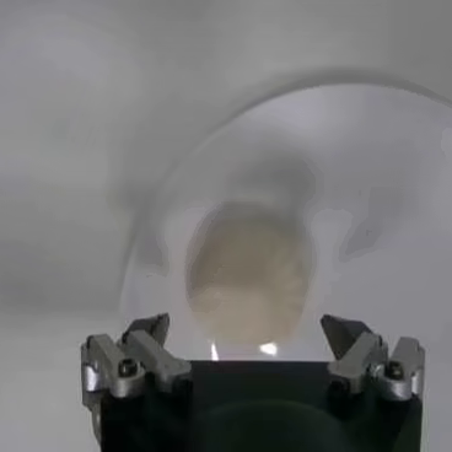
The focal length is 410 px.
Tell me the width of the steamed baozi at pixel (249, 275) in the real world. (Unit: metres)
I'd say 0.082 metres.

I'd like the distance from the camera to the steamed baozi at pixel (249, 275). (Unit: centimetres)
About 27.9 centimetres from the camera.

